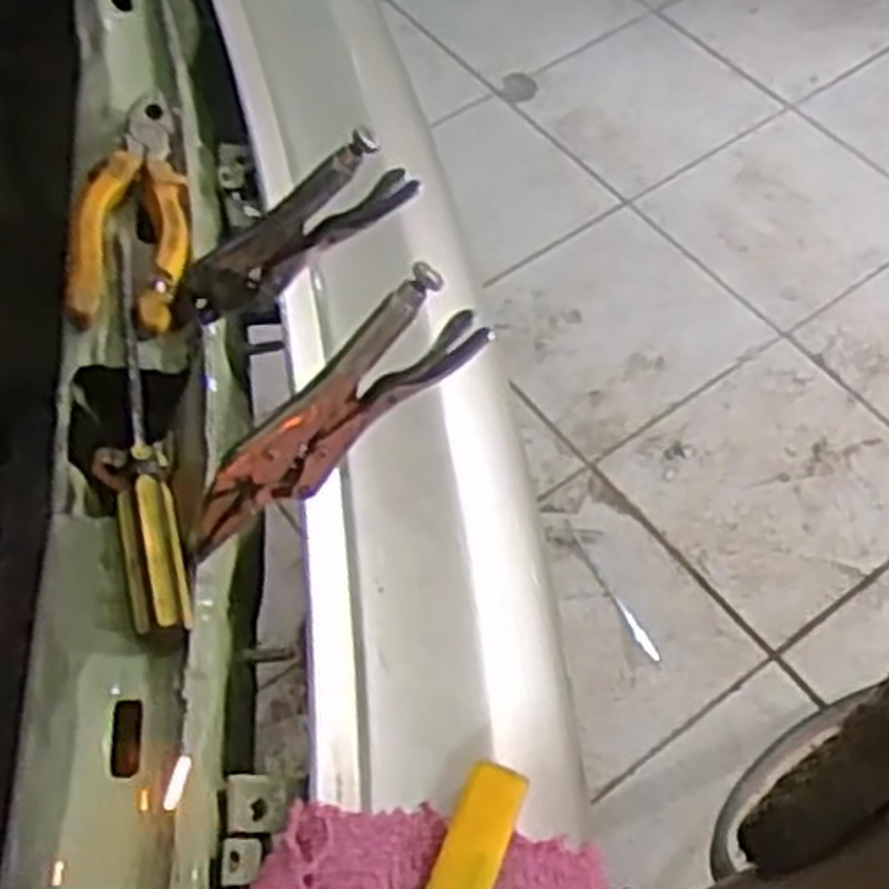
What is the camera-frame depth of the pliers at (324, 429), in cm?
43.7
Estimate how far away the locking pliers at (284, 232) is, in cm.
51.3
